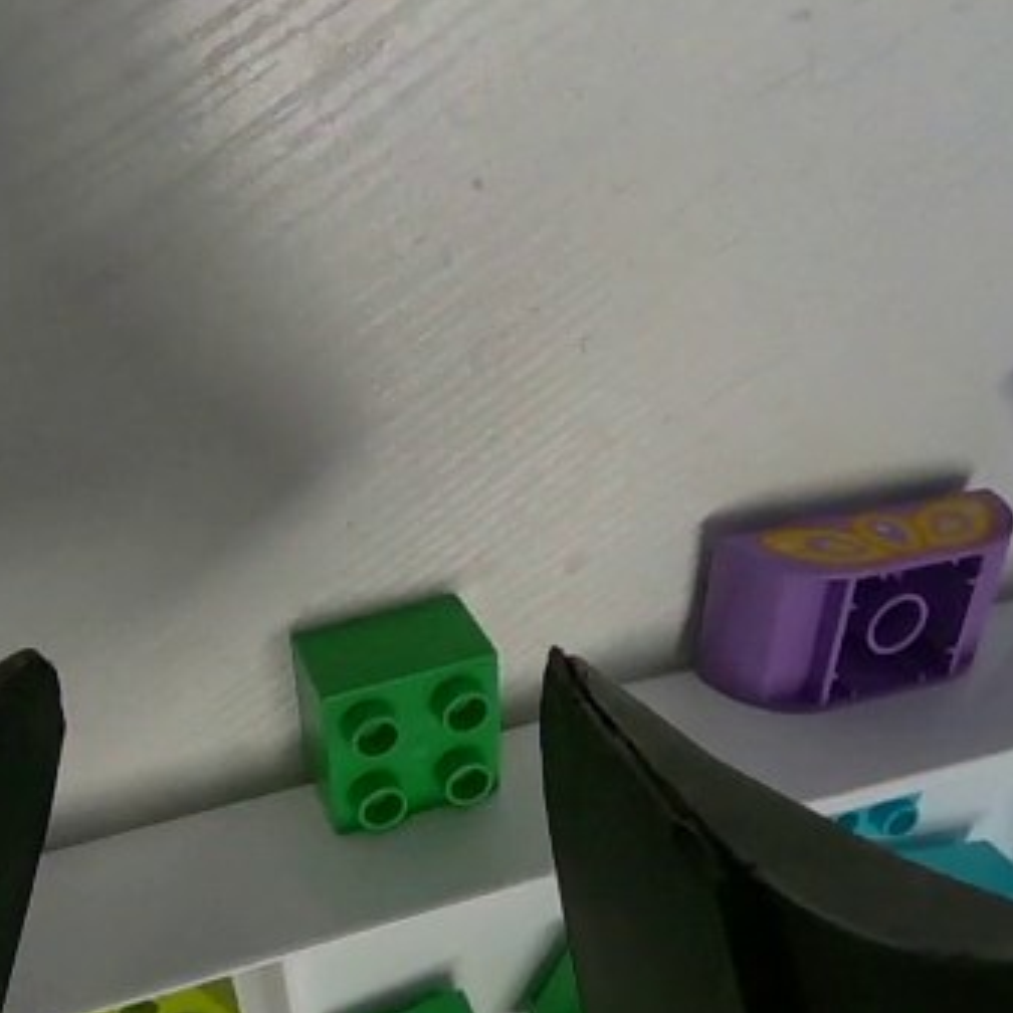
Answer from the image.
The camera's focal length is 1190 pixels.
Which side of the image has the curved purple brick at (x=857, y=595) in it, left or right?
right
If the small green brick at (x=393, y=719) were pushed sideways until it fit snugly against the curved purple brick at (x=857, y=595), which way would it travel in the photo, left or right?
right
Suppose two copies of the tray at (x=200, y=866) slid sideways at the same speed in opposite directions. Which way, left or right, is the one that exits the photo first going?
left
